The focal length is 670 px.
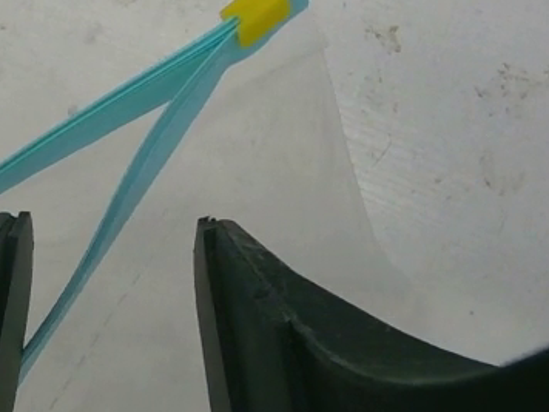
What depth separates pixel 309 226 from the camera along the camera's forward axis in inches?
15.07

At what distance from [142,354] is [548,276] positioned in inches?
8.47

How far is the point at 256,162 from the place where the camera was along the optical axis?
386 millimetres

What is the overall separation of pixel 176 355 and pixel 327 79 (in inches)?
6.98

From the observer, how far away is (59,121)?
39.6 centimetres

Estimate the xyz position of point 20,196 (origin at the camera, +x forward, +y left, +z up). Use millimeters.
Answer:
(397, 156, 5)

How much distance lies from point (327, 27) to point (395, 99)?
0.182 ft

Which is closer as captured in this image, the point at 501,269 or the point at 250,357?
the point at 250,357

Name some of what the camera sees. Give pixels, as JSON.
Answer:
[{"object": "yellow slider", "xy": [256, 10]}]

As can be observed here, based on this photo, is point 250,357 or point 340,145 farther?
point 340,145

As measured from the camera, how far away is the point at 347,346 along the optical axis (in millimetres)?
80

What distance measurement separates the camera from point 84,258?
0.39 metres

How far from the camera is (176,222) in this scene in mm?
387

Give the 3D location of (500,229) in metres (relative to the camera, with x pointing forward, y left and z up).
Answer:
(0.377, -0.112, -0.011)

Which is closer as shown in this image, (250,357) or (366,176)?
(250,357)

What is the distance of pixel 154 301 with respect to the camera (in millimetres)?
387

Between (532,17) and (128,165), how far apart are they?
0.23 meters

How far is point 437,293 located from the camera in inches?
14.86
